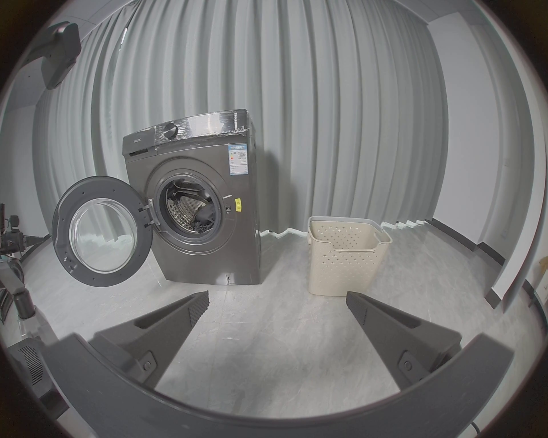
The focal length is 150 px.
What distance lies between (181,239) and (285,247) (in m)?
0.744

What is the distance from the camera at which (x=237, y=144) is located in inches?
19.42

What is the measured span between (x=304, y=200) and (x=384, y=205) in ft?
2.784

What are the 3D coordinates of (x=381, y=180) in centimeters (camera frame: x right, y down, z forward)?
(98.3, -35.2, 116.0)

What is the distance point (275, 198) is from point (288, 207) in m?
0.151

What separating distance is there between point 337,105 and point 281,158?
23.93 inches

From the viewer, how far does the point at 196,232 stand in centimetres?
71.0

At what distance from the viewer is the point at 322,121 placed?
964 millimetres

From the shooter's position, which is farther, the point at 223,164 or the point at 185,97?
the point at 185,97

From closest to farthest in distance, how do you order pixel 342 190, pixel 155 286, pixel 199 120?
pixel 199 120
pixel 155 286
pixel 342 190

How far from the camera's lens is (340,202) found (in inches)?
48.80

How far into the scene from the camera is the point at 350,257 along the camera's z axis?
587 millimetres

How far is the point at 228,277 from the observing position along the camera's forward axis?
75.3 cm

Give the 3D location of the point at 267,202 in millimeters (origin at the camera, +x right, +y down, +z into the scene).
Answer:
(-62, -137, 1215)

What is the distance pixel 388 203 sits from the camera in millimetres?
1274

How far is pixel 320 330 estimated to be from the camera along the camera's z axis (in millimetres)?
537

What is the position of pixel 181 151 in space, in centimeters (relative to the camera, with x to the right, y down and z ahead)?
(-35.8, -25.8, 48.1)

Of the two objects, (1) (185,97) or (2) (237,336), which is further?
(1) (185,97)

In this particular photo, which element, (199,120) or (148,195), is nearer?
(199,120)

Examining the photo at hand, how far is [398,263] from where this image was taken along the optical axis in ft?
2.848

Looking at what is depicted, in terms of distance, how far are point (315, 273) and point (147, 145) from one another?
92.4 cm

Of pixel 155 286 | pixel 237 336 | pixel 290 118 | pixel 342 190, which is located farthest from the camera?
pixel 342 190

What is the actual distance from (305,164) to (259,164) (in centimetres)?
35.6
